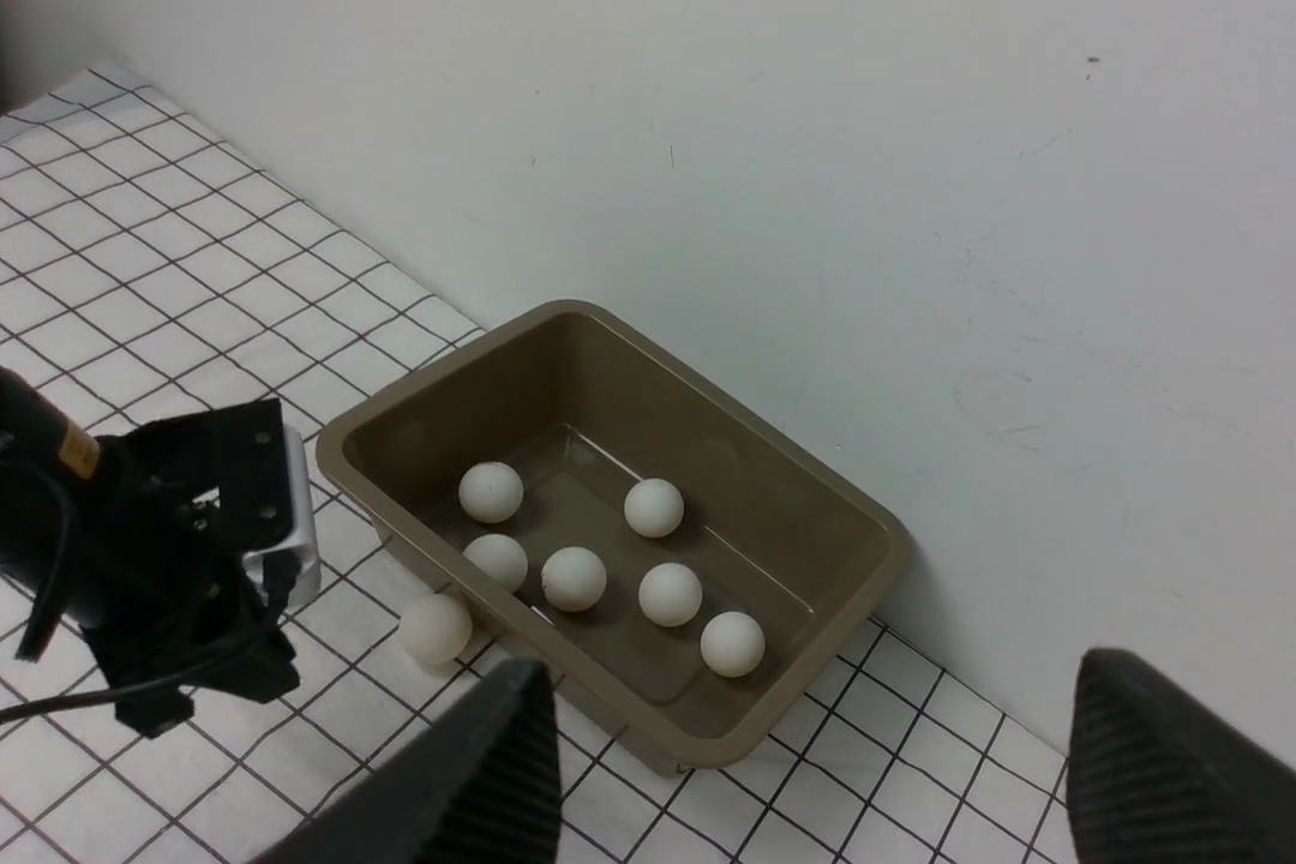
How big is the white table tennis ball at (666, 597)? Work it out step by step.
Real size ~ 4.0 cm
Edge pixels: (647, 617), (693, 571)
Size in pixels = sqrt((693 - 647)**2 + (617 - 571)**2) = 65 px
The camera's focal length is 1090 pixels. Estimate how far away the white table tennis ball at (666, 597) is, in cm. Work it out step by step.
Distance = focal length * real size / size in pixels = 1090 * 4.0 / 65 = 67.1 cm
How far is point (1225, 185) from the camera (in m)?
0.482
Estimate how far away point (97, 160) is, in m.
0.849
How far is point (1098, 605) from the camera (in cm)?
64.0
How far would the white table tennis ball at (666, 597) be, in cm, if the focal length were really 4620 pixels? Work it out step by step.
Distance = focal length * real size / size in pixels = 4620 * 4.0 / 65 = 284.3 cm
